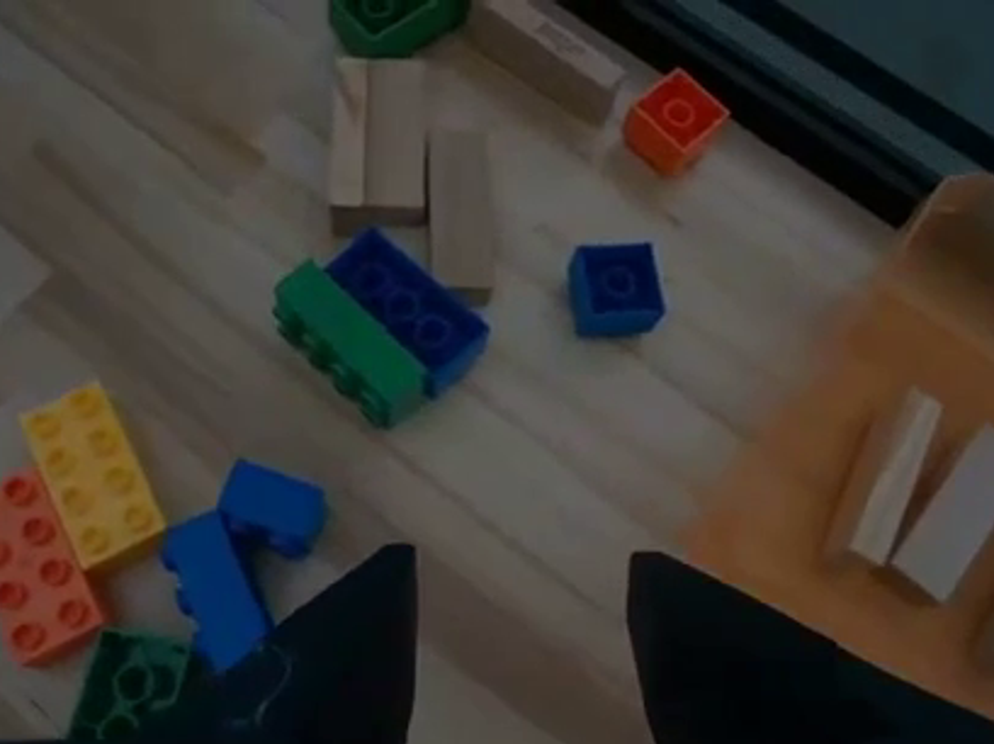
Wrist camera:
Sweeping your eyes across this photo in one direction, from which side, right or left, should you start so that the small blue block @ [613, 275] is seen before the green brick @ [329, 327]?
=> Right.
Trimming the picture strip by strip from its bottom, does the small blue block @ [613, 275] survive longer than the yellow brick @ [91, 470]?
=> Yes.
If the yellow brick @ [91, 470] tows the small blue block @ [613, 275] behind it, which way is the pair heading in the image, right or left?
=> Left.
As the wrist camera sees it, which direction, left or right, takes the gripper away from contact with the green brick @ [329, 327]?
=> Right.
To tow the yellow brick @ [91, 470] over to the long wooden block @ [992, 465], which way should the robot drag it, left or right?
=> Right.
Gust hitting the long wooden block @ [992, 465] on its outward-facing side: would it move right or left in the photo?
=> Left.
